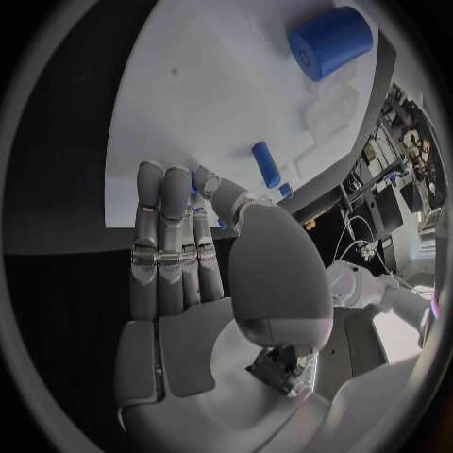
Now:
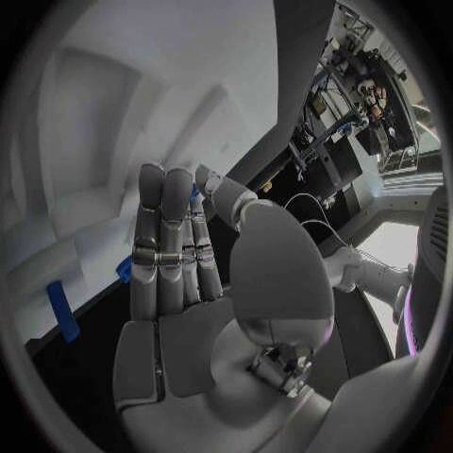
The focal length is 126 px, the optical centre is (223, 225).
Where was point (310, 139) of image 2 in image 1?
[357, 185]
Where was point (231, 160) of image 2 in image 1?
[323, 168]
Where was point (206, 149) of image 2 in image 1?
[328, 149]
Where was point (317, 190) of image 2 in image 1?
[360, 234]
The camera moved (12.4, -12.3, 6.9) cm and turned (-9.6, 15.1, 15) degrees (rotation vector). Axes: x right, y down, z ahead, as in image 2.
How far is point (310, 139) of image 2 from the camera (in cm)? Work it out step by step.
Match in image 1: (357, 185)
Lens distortion: too large to triangulate
Depth by eye ~ 136.2 cm
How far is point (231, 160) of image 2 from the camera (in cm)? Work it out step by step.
Match in image 1: (323, 168)
Lens distortion: too large to triangulate
Depth by eye ~ 19.9 cm
